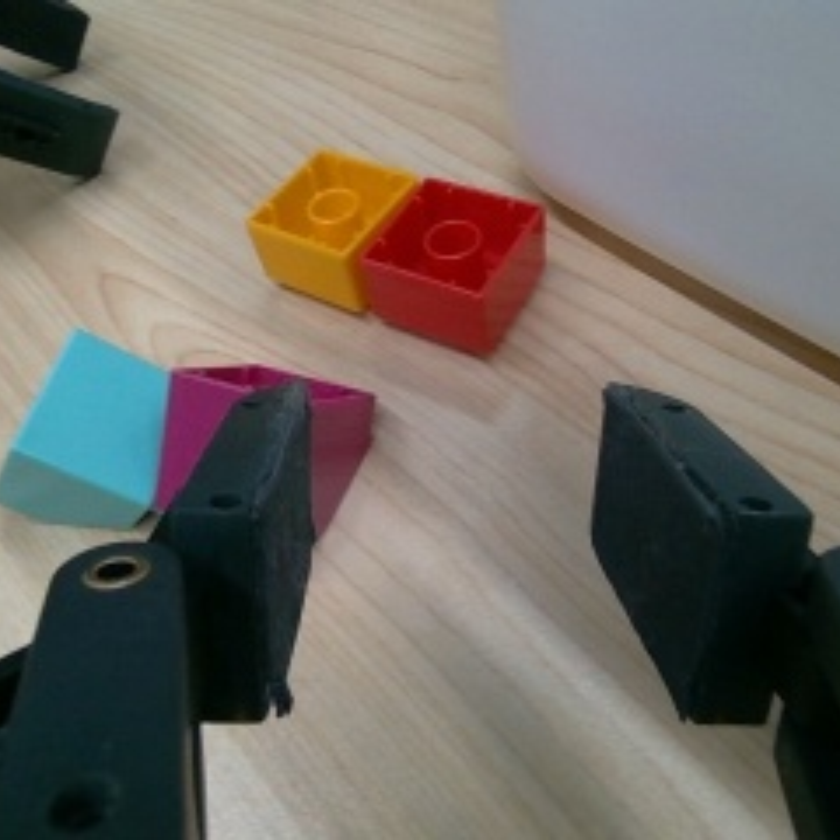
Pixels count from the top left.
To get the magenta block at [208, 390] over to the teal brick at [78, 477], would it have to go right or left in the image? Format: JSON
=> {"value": "left"}
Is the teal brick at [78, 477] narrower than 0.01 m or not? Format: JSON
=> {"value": false}
